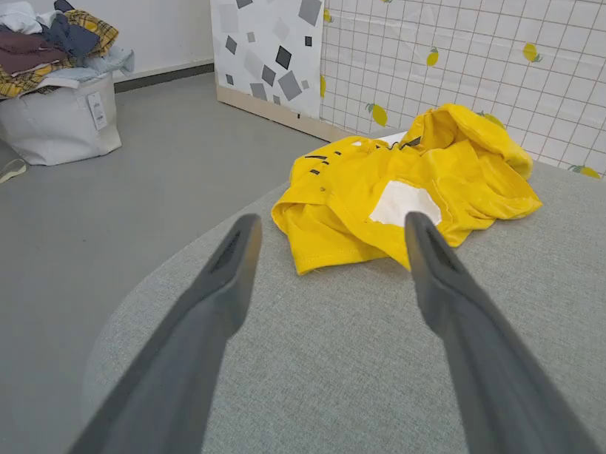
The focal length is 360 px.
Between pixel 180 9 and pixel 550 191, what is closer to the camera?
pixel 550 191

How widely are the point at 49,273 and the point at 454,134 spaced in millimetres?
866

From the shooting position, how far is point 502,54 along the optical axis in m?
0.827

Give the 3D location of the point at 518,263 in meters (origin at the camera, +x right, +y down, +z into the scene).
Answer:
(0.178, 0.030, 0.292)

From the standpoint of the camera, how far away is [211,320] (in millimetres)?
78

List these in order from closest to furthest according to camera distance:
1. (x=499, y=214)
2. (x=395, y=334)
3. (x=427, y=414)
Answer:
(x=427, y=414), (x=395, y=334), (x=499, y=214)

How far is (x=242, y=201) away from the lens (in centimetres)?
103.0

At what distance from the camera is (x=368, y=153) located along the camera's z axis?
0.389 m

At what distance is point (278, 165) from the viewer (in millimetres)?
1188

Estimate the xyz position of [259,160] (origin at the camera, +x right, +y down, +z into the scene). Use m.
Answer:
(-0.147, -0.229, 1.218)

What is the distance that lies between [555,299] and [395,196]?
151 millimetres

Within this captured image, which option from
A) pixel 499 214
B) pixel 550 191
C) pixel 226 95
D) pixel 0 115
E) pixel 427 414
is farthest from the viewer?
pixel 226 95

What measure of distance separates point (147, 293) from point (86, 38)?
40.57 inches

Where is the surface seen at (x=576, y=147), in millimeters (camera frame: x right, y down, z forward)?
(664, -192, 827)

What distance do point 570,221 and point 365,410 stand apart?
0.918 feet

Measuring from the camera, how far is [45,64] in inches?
37.87

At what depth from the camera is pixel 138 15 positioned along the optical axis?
1.511 metres

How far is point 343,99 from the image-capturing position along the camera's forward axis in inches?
45.97

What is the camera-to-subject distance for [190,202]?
1028 millimetres

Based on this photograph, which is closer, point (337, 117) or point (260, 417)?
point (260, 417)

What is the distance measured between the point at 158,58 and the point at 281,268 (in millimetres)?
1743

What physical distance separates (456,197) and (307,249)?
0.474 ft

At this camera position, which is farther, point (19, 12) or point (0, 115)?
point (0, 115)
